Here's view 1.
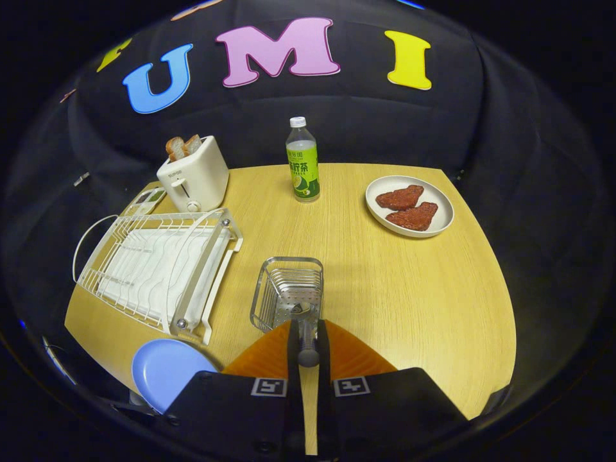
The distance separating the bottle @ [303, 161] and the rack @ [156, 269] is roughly 40.8 centimeters.
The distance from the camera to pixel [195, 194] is 44.1 centimeters.
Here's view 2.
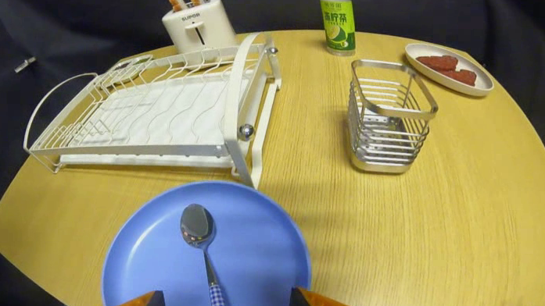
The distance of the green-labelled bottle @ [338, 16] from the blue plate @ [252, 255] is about 49.3 centimeters.
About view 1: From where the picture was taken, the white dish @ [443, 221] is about 37.6 centimeters away.
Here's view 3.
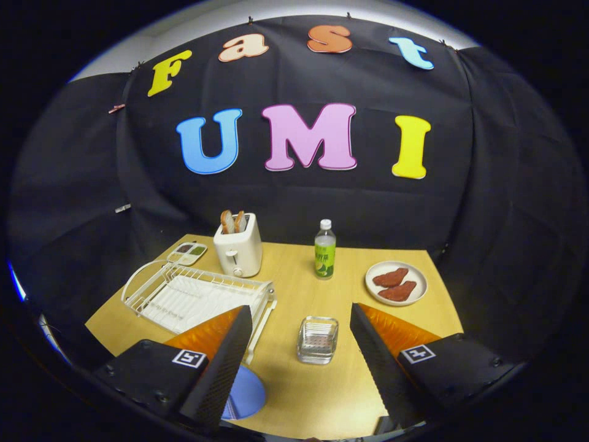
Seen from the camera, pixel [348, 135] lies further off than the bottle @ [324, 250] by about 11.2 centimeters.
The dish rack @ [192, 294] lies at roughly 53.6 centimeters from the camera.
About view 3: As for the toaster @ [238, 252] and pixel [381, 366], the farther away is the toaster @ [238, 252].
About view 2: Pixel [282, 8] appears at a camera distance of 66.2 centimeters.
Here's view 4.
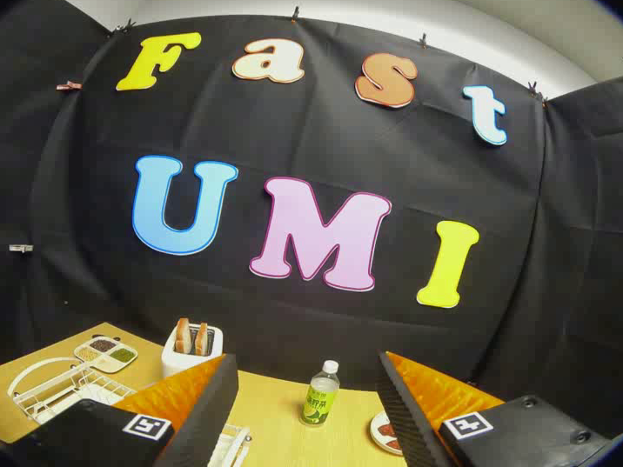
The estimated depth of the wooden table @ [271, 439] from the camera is 43.9 centimeters.
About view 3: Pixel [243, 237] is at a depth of 58.6 centimeters.
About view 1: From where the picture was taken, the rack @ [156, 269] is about 36.3 centimeters away.
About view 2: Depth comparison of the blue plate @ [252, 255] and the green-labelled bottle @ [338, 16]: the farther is the green-labelled bottle.
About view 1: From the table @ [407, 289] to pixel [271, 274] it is 21.2 centimeters.
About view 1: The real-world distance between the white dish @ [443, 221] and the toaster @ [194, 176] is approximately 55.2 centimeters.
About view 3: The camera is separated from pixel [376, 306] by 47.3 centimeters.
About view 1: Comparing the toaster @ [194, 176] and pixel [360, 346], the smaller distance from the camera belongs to pixel [360, 346].
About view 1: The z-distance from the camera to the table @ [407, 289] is 29.7 centimeters.
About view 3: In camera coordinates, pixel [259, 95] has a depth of 63.6 centimeters.
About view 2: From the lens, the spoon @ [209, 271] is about 20.8 centimeters away.
